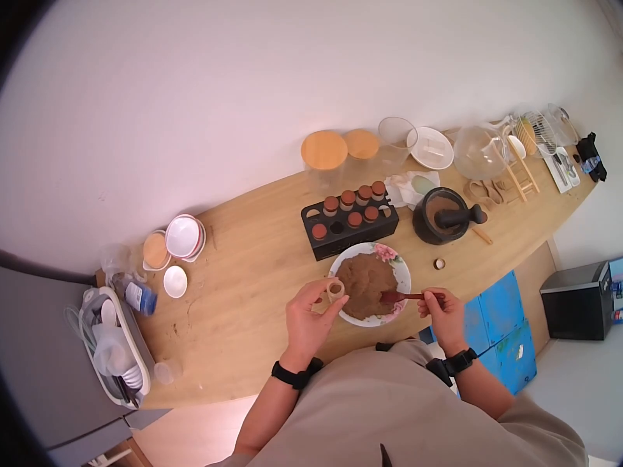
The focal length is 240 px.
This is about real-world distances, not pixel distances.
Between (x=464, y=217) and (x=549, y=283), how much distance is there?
192.4 centimetres

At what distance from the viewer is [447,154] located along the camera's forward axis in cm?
58.0

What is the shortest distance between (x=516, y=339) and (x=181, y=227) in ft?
6.015

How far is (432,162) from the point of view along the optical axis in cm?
60.5

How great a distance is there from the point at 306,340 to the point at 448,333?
0.262m

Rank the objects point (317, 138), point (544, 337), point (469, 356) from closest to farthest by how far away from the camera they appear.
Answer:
point (469, 356), point (317, 138), point (544, 337)

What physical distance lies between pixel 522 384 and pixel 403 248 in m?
1.610

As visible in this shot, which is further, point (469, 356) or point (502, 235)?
point (502, 235)

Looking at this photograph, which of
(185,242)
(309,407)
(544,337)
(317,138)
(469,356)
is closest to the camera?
(309,407)

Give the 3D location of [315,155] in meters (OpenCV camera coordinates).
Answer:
(0.006, -0.164, 0.485)

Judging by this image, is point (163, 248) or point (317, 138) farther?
point (163, 248)

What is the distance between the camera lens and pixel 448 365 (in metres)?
0.359

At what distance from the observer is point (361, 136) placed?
526 millimetres

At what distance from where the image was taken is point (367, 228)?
0.534m

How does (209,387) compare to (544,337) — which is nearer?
(209,387)

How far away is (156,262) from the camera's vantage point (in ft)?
1.890

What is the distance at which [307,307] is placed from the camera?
369 millimetres

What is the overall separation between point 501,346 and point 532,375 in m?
0.540

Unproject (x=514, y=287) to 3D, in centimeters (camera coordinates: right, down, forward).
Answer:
(124.5, 34.1, 105.2)

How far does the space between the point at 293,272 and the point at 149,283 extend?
46.4 centimetres

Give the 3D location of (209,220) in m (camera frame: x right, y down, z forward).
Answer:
(-0.291, -0.036, 0.634)

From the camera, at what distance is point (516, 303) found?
40.85 inches

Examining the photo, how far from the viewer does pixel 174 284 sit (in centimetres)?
58.2
